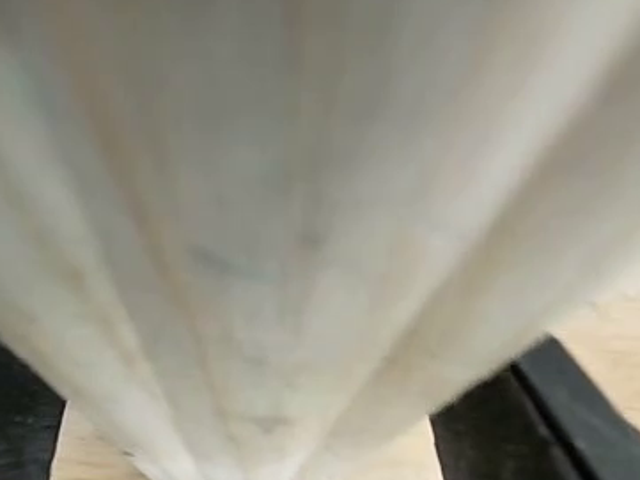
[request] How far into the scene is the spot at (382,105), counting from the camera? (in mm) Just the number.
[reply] 44
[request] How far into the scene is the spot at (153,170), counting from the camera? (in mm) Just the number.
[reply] 45
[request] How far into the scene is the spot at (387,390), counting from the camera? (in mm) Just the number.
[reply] 68
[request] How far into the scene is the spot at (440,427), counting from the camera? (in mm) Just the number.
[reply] 79
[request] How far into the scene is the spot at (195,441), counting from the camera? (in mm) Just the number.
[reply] 77
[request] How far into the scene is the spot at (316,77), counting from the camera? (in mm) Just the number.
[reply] 42
